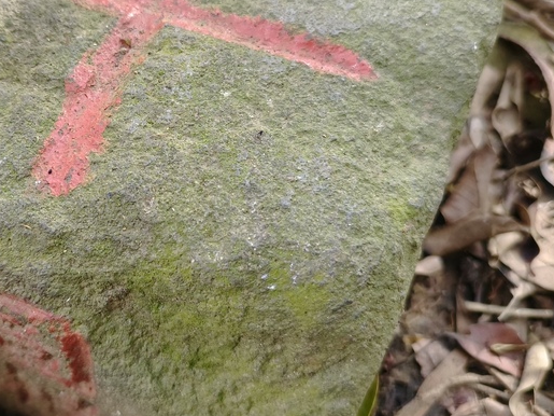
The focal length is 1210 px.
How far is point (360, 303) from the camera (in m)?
0.364
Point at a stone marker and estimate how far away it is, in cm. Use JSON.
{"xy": [159, 157], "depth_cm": 38.1}
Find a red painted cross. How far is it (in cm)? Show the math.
Pixel: (142, 27)
Edge pixels: (66, 80), (343, 46)
Apparent span = √((343 − 66)² + (80 − 46)²) = 279 px
Actual span ≈ 9.5 cm
Depth = focal length × actual span / apparent span = 1210 × 9.5 / 279 = 41.2 cm
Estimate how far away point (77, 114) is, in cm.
39.4
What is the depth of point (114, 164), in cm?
38.2
